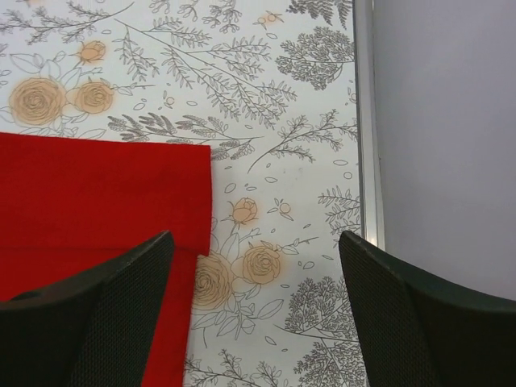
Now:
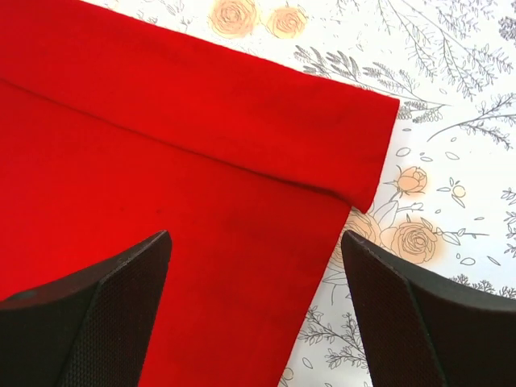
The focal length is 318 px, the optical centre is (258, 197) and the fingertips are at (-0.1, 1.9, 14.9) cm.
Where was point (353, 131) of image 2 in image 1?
[178, 184]
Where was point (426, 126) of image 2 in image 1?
[243, 159]
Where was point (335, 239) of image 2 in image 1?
[191, 287]
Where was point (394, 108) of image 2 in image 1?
[207, 153]
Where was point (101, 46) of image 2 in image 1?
out of view
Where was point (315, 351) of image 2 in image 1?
out of view
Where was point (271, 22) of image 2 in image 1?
[78, 100]
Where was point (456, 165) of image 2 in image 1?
[276, 186]
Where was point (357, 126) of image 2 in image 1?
[180, 178]
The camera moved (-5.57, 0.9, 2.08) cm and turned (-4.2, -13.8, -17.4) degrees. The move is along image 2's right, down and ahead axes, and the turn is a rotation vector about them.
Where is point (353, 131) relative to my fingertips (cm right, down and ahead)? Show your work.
In image 1: (178, 184)
Lens distortion: small
Corrected for the turn = (178, 184) rotated by (4.2, 13.8, 17.4) degrees = (266, 150)
Disparity in x = 266 − 353 = -87 px
Pixels from centre = 266 − 258 = 8 px
Depth = (focal length × move right − pixels from centre × move ahead) ÷ disparity = (318 × (-5.57) − 8 × 2.08) ÷ (-87) = (-1771.26 − 16.64) ÷ (-87) = -1787.9 ÷ (-87) = 20.6 cm
Right of the camera = (x − centre x) × depth ÷ focal length = (353 − 258) × 20.6 ÷ 318 = 6.2 cm
Down from the camera = (y − centre y) × depth ÷ focal length = (131 − 197) × 20.6 ÷ 318 = -4.3 cm
Offset = (right, down, depth) − fingertips = (6.2, -4.3, 20.6) − (-0.1, 1.9, 14.9) = (6.3, -6.2, 5.7) cm
Would the fingertips close on that exact spot? no
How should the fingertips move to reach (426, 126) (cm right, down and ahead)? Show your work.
In image 1: (243, 159)
Lens distortion: small
Corrected for the turn = (243, 159) rotated by (4.2, 13.8, 17.4) degrees = (336, 143)
Disparity in x = 336 − 426 = -90 px
Pixels from centre = 336 − 258 = 78 px
Depth = (focal length × move right − pixels from centre × move ahead) ÷ disparity = (318 × (-5.57) − 78 × 2.08) ÷ (-90) = (-1771.26 − 162.24) ÷ (-90) = -1933.5 ÷ (-90) = 21.5 cm
Right of the camera ≈ 11.6 cm
Down from the camera ≈ -4.8 cm
Offset = (right, down, depth) − fingertips = (11.6, -4.8, 21.5) − (-0.1, 1.9, 14.9) = (11.7, -6.7, 6.6) cm
Would the fingertips close on that exact spot? no
